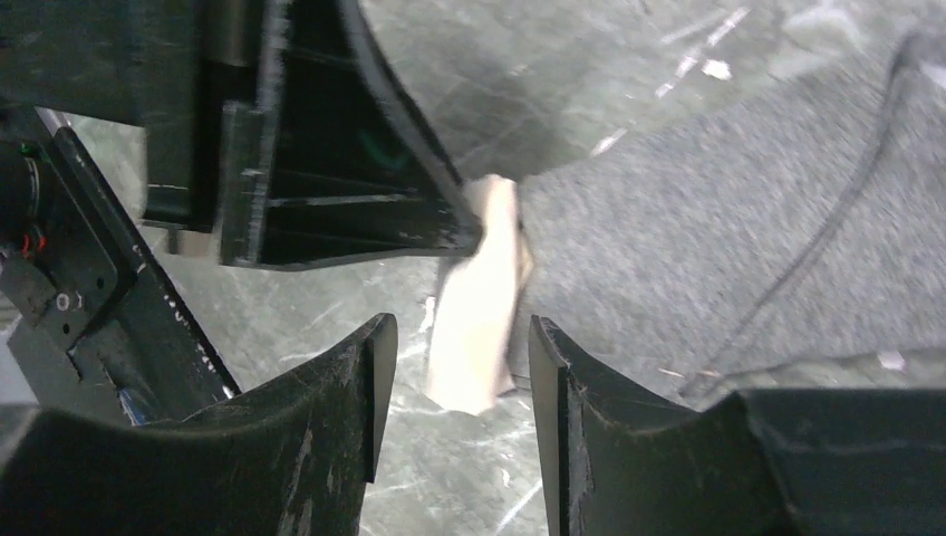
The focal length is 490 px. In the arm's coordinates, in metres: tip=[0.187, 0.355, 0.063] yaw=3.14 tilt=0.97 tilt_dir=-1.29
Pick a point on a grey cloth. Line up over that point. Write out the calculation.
Grey cloth: pixel (724, 265)
Going straight down, the gripper lands at: (495, 320)
Error right in the picture ≈ 0.077 m
Error up in the picture ≈ 0.019 m
Picture right, in the arm's axes = (cos(yaw), sin(yaw)) = (cos(3.14), sin(3.14)) = (-1.000, 0.002)
Picture up, in the arm's axes = (-sin(yaw), cos(yaw)) = (-0.002, -1.000)
Move = error right × picture right + error up × picture up = 0.077 × (-1.000, 0.002) + 0.019 × (-0.002, -1.000) = (-0.077, -0.019) m
Goal = tip + move = (0.187, 0.355) + (-0.077, -0.019) = (0.110, 0.336) m
Distance to move = √((-0.077)² + (-0.019)²) = 0.079 m
Lined up to begin with (within 0.02 m)? 0.079 ≥ 0.02, so no
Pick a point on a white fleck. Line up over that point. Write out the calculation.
White fleck: pixel (891, 360)
Going straight down, the gripper lands at: (495, 320)
Error right in the picture ≈ 0.126 m
Error up in the picture ≈ -0.012 m
Picture right, in the arm's axes = (cos(yaw), sin(yaw)) = (cos(3.14), sin(3.14)) = (-1.000, 0.002)
Picture up, in the arm's axes = (-sin(yaw), cos(yaw)) = (-0.002, -1.000)
Move = error right × picture right + error up × picture up = 0.126 × (-1.000, 0.002) + (-0.012) × (-0.002, -1.000) = (-0.126, 0.012) m
Goal = tip + move = (0.187, 0.355) + (-0.126, 0.012) = (0.061, 0.367) m
Distance to move = √((-0.126)² + 0.012²) = 0.127 m
Lined up to begin with (within 0.02 m)? 0.127 ≥ 0.02, so no
